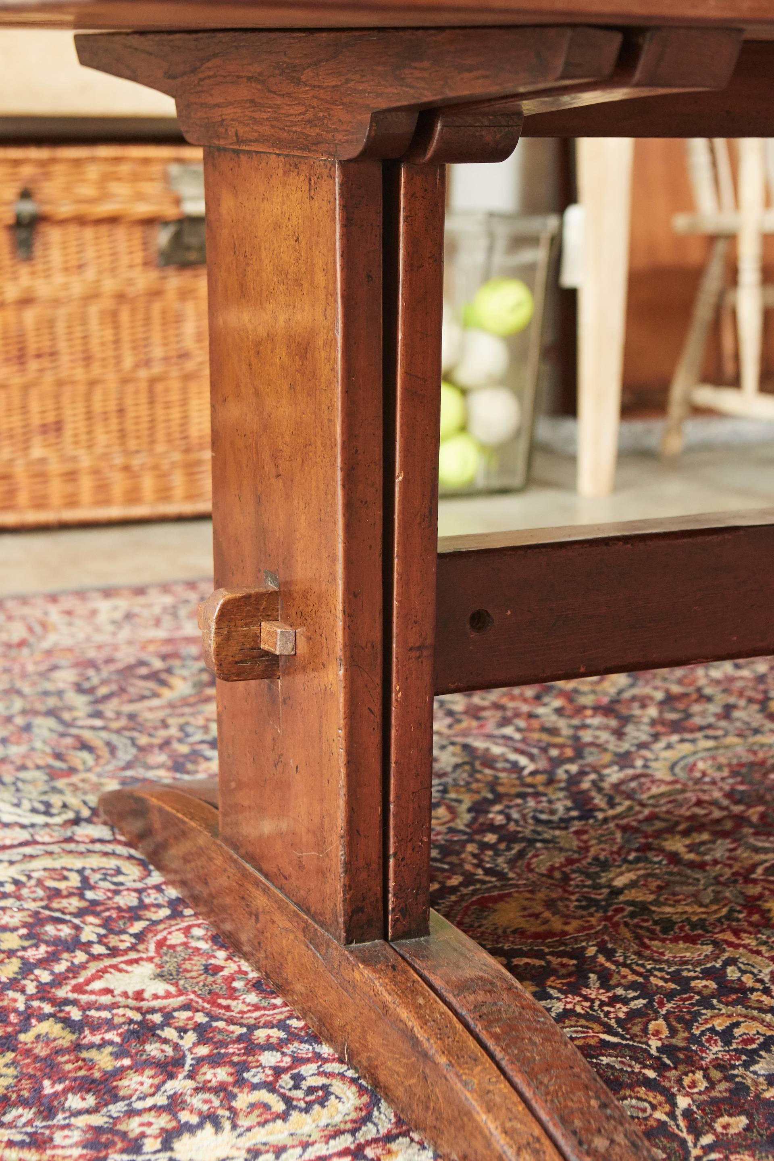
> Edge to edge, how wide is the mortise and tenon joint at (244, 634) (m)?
0.058 m
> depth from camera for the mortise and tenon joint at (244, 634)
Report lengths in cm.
147.5 cm
